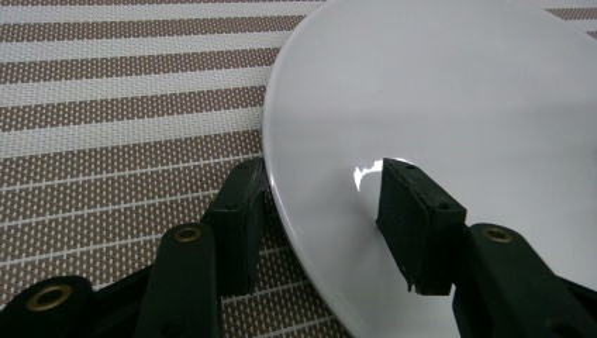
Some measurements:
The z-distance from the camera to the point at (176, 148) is 120 mm.
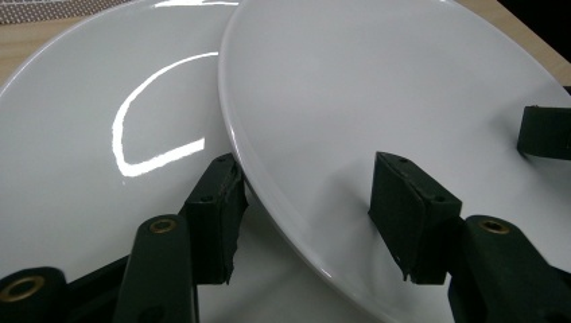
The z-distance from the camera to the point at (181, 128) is 129 mm.
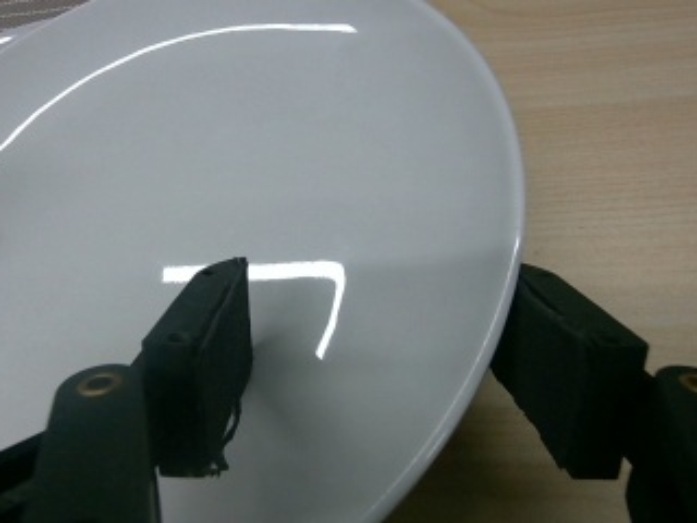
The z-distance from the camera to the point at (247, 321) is 90 mm.
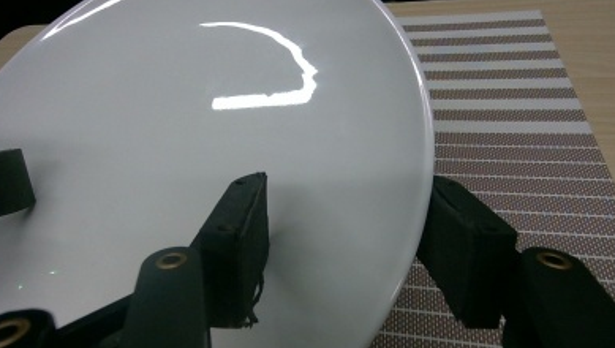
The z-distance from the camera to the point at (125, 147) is 140 mm.
